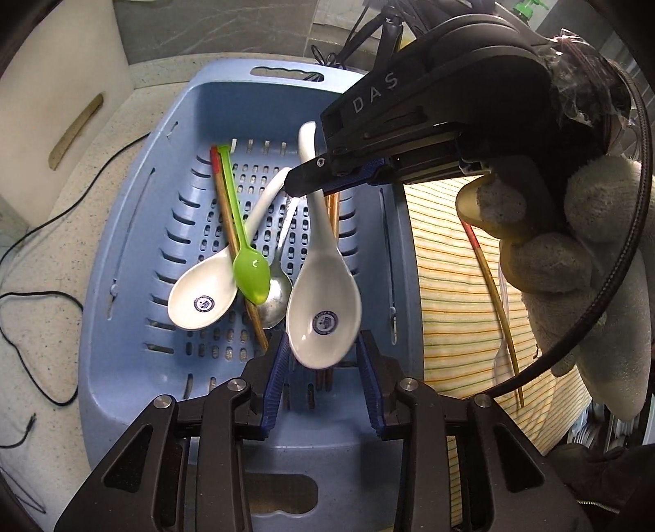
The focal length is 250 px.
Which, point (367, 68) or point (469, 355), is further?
point (367, 68)

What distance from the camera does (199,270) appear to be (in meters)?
0.162

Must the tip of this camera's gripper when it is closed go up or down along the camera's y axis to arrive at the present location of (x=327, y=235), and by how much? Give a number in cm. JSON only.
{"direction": "up", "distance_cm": 5.5}

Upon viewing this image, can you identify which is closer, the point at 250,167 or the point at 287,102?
the point at 287,102

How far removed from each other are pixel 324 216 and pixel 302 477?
0.451 feet

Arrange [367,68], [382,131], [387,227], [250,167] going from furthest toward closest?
[367,68], [250,167], [387,227], [382,131]

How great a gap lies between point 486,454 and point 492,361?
188 millimetres

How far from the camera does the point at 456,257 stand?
214 mm

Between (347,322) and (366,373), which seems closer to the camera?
(366,373)

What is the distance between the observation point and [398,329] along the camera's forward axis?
0.129m

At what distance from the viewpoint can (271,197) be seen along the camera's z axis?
0.191 m

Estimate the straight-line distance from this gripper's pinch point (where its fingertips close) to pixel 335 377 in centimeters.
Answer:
6.1

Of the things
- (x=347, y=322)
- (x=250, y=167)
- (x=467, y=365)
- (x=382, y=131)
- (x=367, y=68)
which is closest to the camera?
(x=382, y=131)

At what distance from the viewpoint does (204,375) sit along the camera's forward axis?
0.155 metres

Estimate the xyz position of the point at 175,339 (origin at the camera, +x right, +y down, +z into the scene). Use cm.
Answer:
(-10.8, 5.0, 15.8)

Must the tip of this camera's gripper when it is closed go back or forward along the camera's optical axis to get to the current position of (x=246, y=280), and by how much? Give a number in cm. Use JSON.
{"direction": "forward", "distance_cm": 2.8}

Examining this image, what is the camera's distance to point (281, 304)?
0.169 meters

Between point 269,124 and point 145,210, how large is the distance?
0.482 ft

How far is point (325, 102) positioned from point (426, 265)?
174 mm

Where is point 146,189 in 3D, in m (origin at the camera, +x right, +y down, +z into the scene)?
(-0.117, -0.055, 0.132)

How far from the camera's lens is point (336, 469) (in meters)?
0.090

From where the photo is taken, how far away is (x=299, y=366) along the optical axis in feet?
0.559

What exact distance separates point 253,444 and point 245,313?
10.3 cm

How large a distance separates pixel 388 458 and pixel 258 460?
63mm

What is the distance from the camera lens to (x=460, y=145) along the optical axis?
84mm

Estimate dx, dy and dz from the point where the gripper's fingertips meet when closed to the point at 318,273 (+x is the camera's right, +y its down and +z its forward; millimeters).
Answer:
(-2, -34, 5)

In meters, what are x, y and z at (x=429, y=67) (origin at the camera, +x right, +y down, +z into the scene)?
(0.029, -0.054, 0.046)
